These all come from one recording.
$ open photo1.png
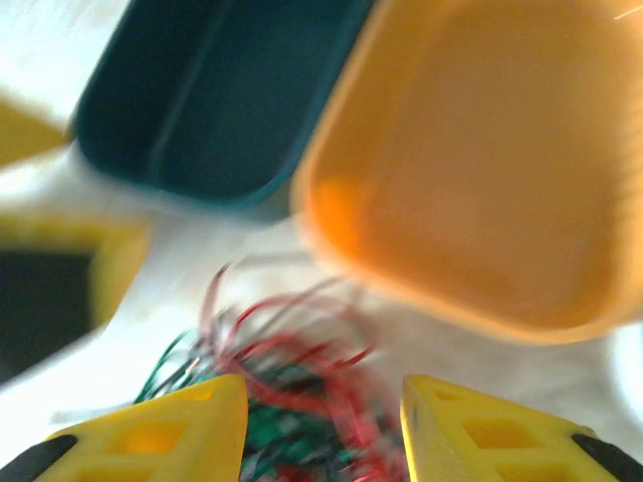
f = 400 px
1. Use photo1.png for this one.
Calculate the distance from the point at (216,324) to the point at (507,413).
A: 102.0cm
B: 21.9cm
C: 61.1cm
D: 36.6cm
B
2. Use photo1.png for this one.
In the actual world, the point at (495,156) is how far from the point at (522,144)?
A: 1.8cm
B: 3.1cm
A
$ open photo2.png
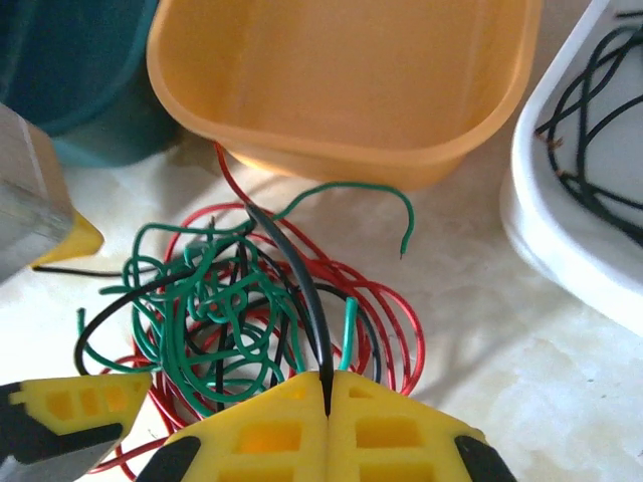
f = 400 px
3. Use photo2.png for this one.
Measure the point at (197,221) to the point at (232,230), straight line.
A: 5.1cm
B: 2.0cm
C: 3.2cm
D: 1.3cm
C
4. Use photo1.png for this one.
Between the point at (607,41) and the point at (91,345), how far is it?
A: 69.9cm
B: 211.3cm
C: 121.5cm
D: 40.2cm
D
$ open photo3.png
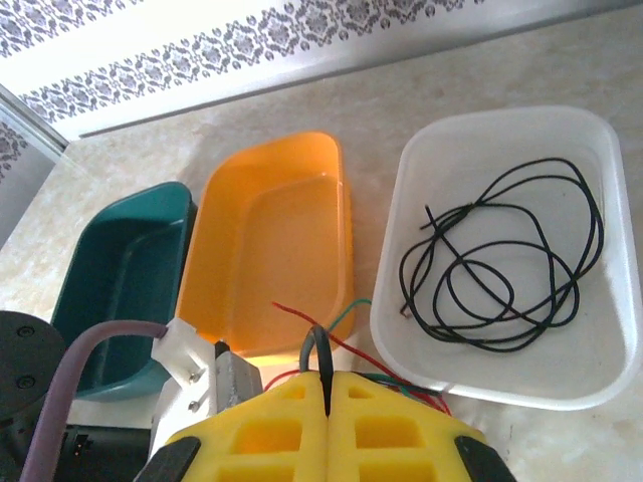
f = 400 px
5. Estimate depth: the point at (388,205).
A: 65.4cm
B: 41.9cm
B
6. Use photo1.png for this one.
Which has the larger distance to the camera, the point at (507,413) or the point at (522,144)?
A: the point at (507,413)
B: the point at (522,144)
B
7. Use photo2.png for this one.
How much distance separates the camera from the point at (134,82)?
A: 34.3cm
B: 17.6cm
B
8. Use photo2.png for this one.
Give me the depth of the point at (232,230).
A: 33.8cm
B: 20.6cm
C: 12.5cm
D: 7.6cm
B
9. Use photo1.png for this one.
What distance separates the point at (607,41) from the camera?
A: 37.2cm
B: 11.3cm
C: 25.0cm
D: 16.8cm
C
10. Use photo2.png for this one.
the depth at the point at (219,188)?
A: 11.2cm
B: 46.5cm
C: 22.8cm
C
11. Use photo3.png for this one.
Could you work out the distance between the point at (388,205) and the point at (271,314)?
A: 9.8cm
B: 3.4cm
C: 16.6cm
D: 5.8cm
C
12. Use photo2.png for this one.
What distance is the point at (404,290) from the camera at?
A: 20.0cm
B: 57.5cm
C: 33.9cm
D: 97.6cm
A
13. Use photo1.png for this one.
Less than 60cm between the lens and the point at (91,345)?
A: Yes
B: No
A
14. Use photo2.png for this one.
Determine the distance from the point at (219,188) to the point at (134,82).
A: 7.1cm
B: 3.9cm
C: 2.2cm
A
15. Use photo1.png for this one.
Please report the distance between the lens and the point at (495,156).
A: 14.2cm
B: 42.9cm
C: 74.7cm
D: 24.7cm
D
